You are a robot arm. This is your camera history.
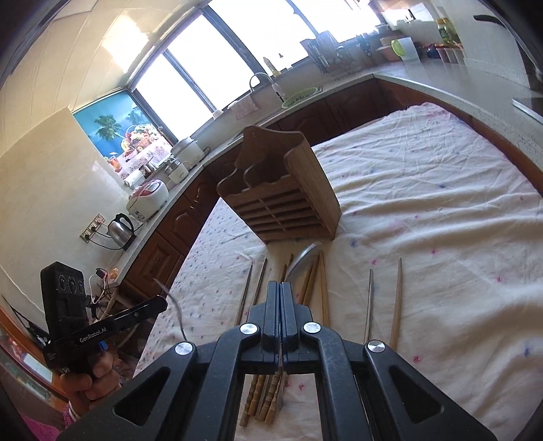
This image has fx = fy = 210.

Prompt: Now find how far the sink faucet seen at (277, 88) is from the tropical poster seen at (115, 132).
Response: Roughly 169.5 centimetres.

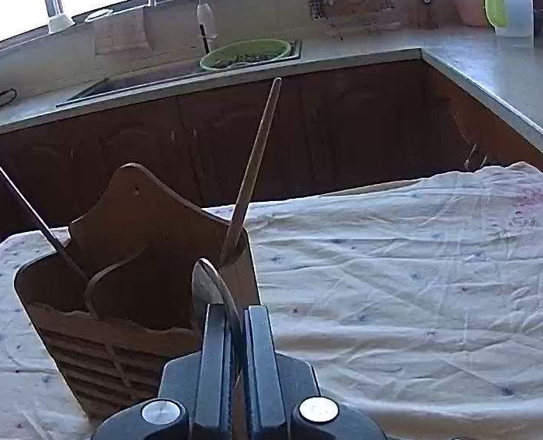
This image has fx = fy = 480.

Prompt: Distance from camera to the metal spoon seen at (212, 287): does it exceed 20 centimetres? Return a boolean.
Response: False

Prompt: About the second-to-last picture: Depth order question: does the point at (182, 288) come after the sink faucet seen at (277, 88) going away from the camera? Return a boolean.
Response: False

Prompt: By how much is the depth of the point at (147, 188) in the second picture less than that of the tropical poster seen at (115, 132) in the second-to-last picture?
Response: 122.4 centimetres.

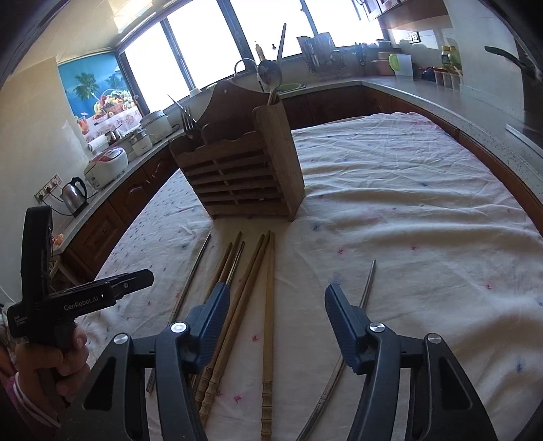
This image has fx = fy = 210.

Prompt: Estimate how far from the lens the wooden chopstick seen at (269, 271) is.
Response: Roughly 20.9 centimetres.

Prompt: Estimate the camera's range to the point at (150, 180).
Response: Roughly 120.7 centimetres.

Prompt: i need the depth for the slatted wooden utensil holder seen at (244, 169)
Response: Roughly 23.1 centimetres.

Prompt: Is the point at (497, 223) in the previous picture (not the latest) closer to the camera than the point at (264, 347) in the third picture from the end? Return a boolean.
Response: False

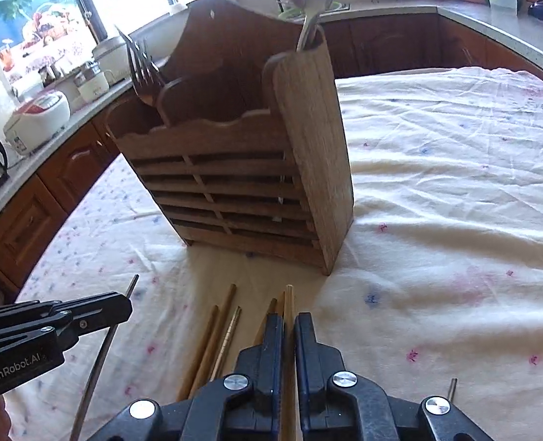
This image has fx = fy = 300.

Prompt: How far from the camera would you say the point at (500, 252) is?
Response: Roughly 16.2 centimetres.

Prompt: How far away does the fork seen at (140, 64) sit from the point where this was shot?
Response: Roughly 20.6 centimetres.

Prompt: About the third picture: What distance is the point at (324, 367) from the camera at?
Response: Roughly 12.6 centimetres.

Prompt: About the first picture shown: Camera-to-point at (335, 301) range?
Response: Roughly 22.7 centimetres.

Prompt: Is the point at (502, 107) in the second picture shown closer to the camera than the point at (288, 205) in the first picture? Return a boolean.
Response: False

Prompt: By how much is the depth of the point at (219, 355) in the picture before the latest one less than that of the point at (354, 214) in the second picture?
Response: 40.6 centimetres.

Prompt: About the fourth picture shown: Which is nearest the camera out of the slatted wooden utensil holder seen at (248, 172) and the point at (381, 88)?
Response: The slatted wooden utensil holder seen at (248, 172).

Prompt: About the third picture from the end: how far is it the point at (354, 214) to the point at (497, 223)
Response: Roughly 16.8 centimetres.

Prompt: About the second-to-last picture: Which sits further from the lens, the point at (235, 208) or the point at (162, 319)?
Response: The point at (235, 208).

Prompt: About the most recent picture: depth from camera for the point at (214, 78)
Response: Roughly 17.6 centimetres.

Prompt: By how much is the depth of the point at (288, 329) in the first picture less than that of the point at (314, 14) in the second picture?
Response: 145.2 centimetres.

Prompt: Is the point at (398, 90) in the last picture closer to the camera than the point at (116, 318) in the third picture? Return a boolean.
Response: False

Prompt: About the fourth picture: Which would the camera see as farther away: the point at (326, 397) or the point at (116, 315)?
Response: The point at (116, 315).

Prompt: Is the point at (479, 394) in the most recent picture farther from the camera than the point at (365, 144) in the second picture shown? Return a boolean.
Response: False

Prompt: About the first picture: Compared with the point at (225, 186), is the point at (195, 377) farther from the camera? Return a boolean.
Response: False

